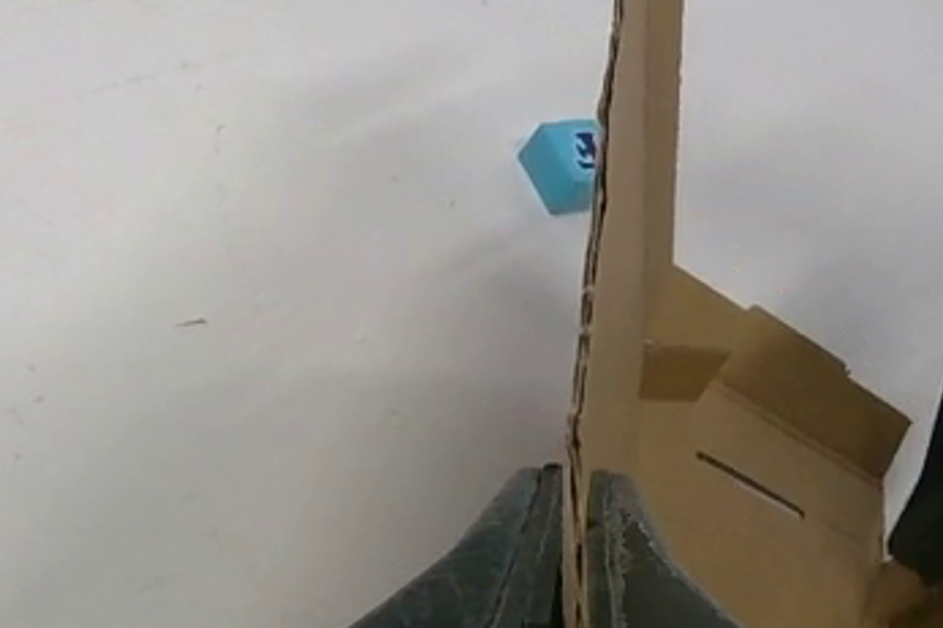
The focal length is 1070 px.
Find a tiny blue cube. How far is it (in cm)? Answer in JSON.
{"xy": [558, 156], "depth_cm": 39.3}
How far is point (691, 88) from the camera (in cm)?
49.5
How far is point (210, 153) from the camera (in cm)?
33.2
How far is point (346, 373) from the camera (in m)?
0.317
